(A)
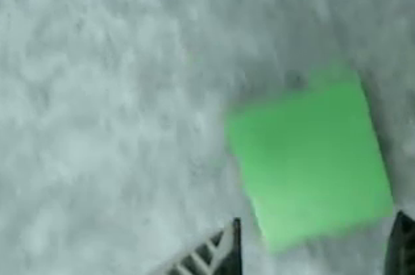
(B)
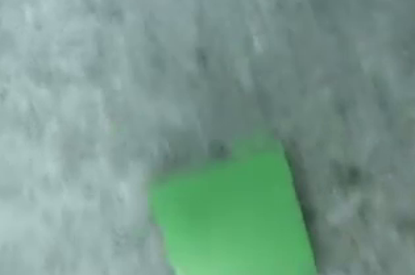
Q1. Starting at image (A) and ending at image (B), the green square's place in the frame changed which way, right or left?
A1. Left.

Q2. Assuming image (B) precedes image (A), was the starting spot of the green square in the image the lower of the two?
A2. Yes.

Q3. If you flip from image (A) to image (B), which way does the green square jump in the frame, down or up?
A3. Down.

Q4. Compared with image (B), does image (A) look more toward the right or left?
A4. Left.

